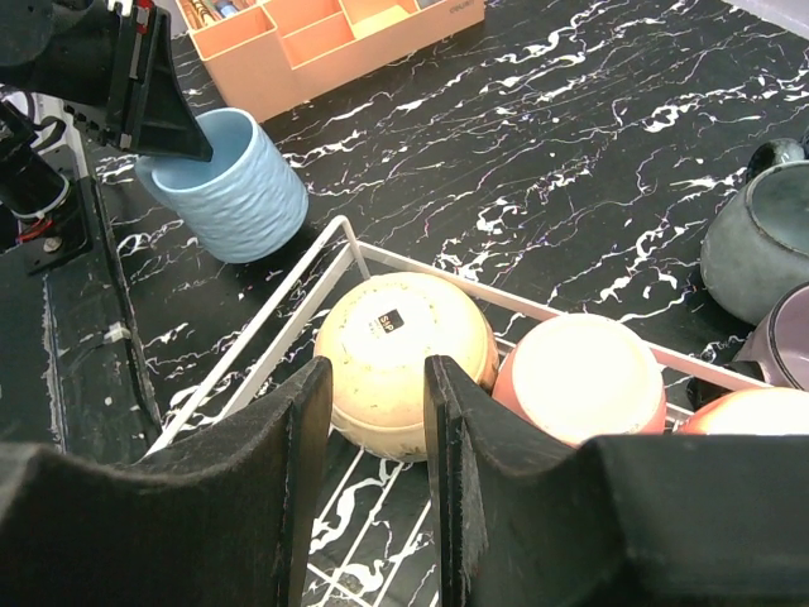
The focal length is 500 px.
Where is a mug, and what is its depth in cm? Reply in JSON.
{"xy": [243, 201], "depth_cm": 37.7}
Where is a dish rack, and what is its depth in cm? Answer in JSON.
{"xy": [355, 252], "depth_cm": 31.1}
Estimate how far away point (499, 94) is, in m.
0.524
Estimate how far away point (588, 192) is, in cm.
43.6
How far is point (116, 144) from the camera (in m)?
0.335
